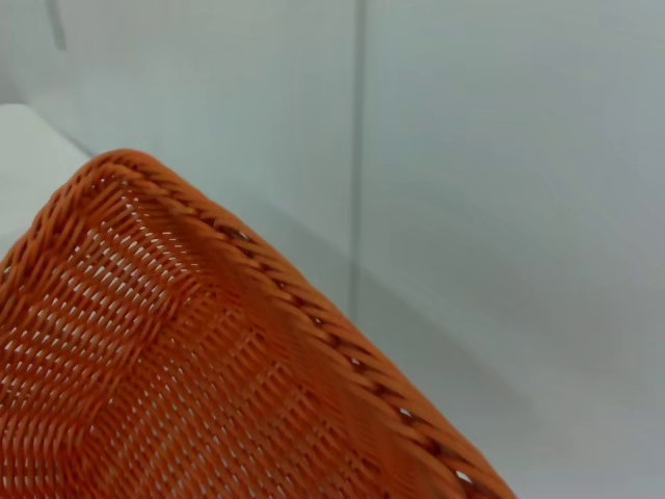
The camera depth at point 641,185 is 25cm.
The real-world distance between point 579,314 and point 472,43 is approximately 13cm.
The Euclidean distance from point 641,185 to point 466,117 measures 8cm.
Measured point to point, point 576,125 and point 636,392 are 12cm apart.
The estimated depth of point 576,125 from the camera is 26cm.
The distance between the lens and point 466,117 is 30cm.
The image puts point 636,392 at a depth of 28cm.
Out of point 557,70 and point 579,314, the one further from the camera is point 579,314.
